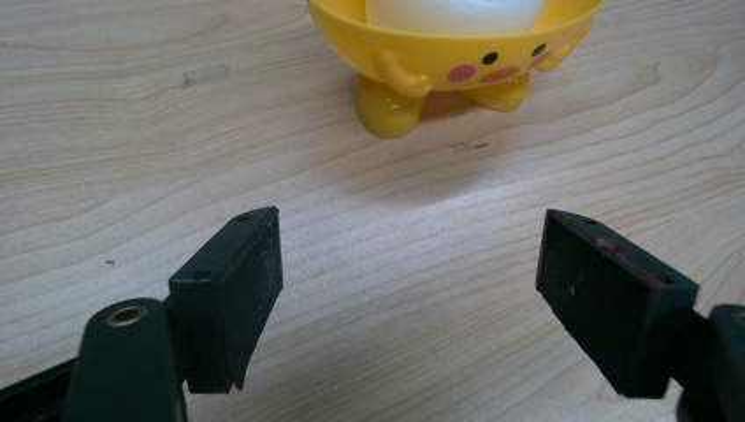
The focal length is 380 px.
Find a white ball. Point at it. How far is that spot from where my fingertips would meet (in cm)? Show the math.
Where the fingertips would meet: pixel (405, 236), depth ~ 11.4 cm
White ball: pixel (422, 18), depth ~ 12.8 cm
Forward = object depth - fingertip depth = 12.8 - 11.4 = 1.4 cm
Right of the fingertips ~ 0.7 cm
Down from the fingertips ~ -7.3 cm
Total distance = sqrt(forward**2 + right**2 + down**2) = sqrt(1.4**2 + 0.7**2 + (-7.3)**2) = 7.5 cm
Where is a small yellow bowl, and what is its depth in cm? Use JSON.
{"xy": [406, 64], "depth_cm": 13.1}
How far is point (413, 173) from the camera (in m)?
0.165
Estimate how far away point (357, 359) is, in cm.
12.6
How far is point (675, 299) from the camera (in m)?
0.065
